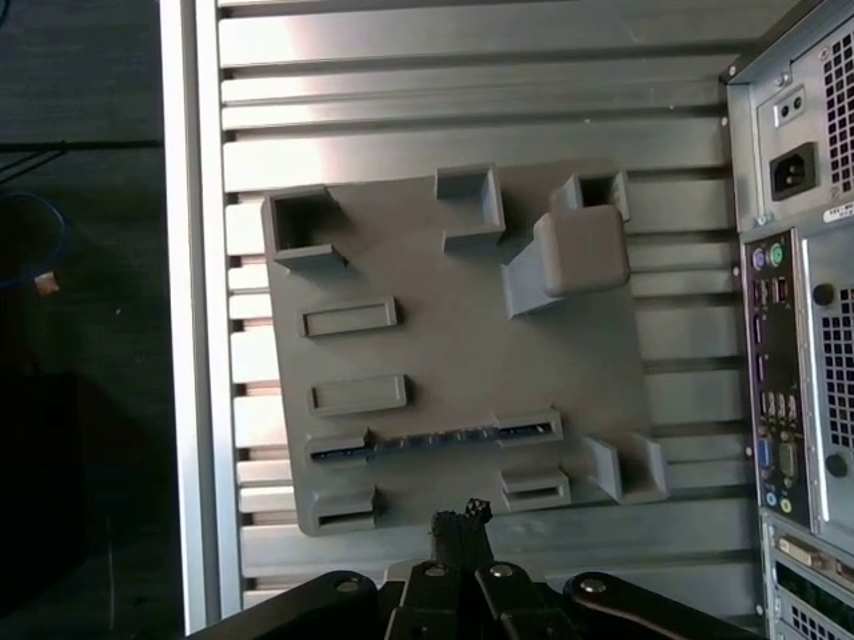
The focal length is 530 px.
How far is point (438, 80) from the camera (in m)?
0.329
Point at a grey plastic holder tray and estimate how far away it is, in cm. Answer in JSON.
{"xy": [458, 350], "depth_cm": 31.7}
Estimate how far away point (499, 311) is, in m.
0.317
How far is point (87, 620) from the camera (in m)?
1.134
